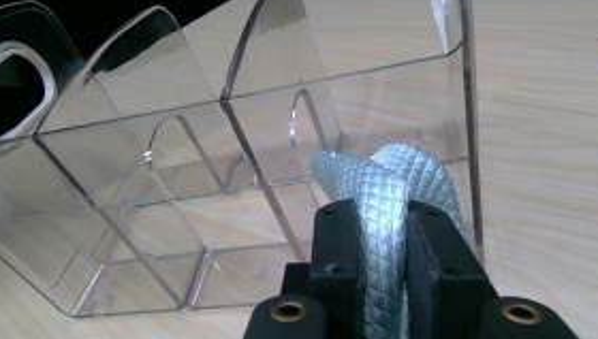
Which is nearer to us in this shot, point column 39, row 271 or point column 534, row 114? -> point column 39, row 271
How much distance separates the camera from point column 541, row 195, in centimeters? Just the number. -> 24.6
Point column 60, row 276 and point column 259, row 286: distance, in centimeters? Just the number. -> 11.0
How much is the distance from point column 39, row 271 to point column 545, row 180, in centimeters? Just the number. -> 28.5
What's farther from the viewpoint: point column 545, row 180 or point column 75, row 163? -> point column 545, row 180
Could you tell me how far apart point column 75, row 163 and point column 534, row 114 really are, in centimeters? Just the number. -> 27.3
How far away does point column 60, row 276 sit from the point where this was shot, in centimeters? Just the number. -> 25.8
